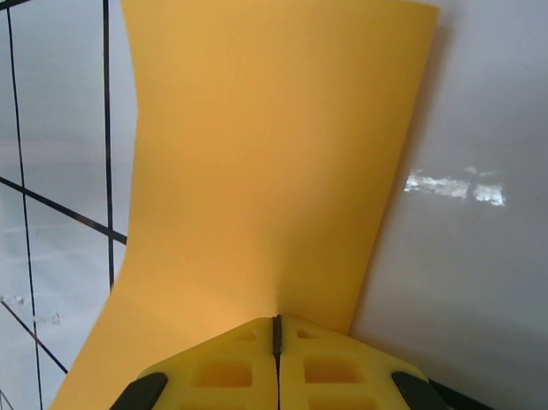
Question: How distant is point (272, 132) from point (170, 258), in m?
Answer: Straight line: 0.062 meters.

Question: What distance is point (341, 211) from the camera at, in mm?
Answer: Maybe 78 millimeters.

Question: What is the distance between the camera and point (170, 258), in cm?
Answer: Close to 12.2 centimeters.

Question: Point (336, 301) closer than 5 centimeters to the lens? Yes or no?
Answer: No.

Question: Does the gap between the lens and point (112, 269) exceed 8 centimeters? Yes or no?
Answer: Yes.

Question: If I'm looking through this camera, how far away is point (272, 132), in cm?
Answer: Estimated at 8.7 centimeters.

